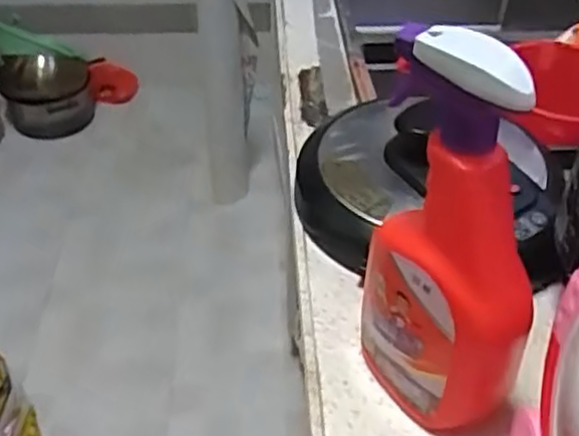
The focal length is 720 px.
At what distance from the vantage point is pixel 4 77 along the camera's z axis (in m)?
2.09

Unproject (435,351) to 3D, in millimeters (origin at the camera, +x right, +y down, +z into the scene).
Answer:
(96, 87, 471)

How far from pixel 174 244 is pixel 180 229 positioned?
46 millimetres

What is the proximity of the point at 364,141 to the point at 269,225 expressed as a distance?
957mm

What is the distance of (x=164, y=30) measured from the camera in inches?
78.17

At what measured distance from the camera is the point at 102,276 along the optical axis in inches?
78.37

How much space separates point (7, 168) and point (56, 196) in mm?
182

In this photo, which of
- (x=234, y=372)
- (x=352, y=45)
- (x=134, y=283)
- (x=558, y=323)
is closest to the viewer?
(x=558, y=323)

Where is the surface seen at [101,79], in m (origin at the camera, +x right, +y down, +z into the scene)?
(-0.602, -0.445, 2.340)

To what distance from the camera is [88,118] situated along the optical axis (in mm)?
2165

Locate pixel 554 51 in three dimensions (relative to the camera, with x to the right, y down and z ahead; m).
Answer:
(0.337, -0.211, 0.890)

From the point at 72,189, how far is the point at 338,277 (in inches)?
64.64

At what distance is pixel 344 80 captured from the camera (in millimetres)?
920

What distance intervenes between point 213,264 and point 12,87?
81.0 cm

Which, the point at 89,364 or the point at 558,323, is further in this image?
the point at 89,364

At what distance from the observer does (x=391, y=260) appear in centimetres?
48.0

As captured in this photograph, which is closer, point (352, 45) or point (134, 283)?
point (352, 45)

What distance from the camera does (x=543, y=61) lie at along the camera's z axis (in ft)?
2.97

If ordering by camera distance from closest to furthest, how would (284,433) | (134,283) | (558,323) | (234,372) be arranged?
(558,323) < (284,433) < (234,372) < (134,283)

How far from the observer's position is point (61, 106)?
2.11 m

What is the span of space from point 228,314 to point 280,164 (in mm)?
443

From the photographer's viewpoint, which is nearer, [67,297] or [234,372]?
[234,372]

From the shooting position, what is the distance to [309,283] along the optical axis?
24.68 inches
